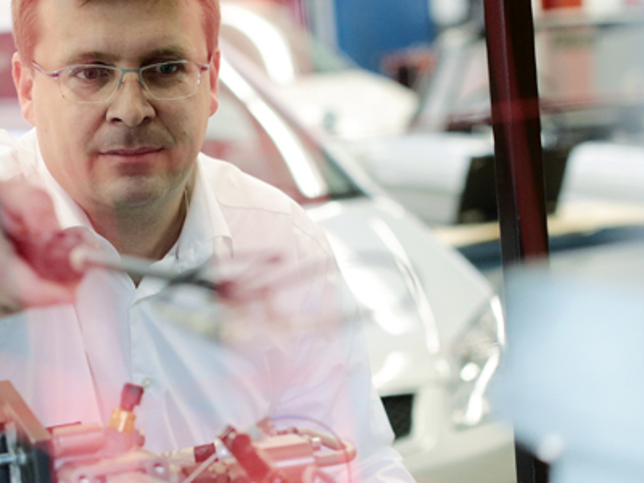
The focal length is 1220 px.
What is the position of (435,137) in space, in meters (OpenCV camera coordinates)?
(0.25, -0.23, 2.65)

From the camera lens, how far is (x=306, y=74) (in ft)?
7.81

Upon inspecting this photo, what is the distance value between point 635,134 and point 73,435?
25.5 inches

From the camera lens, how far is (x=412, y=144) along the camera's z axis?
9.02 feet

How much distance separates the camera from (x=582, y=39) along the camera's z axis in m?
1.37

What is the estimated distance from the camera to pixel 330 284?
3.54 feet

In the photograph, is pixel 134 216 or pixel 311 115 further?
pixel 311 115

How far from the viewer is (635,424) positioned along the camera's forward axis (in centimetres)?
88

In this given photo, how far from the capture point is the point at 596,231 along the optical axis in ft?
3.45

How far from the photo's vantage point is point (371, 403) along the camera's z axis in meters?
1.13

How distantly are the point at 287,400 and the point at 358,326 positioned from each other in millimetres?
125

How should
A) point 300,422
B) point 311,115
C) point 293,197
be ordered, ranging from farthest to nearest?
point 311,115 > point 293,197 > point 300,422

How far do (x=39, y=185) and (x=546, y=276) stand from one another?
0.50 meters

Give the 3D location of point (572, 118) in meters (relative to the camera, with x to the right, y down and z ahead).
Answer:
(0.30, -0.15, 1.48)

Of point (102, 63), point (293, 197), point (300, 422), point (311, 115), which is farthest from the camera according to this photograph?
point (311, 115)

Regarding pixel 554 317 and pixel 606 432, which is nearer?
pixel 606 432

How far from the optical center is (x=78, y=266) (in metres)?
0.90

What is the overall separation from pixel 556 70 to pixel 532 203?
16 centimetres

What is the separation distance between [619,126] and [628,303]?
0.49m

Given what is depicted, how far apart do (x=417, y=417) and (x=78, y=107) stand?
75cm

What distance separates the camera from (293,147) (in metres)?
1.67

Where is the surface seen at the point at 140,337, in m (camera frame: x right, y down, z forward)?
(-0.14, 0.07, 0.94)

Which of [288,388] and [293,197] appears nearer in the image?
[288,388]
